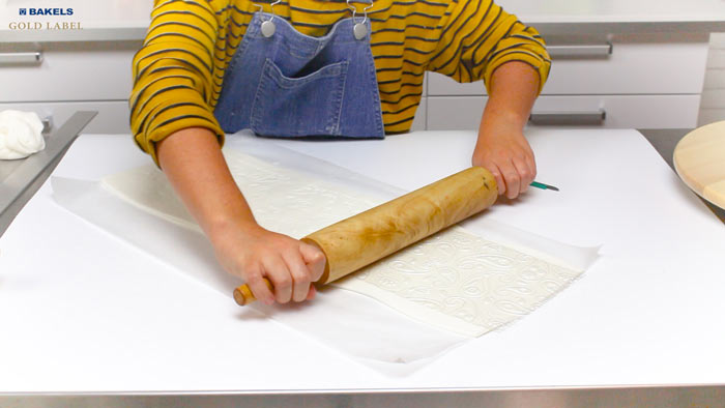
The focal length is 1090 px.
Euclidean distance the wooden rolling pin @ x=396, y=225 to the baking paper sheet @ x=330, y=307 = 0.15 m
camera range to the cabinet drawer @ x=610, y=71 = 2.63 m
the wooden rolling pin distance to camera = 1.33 m
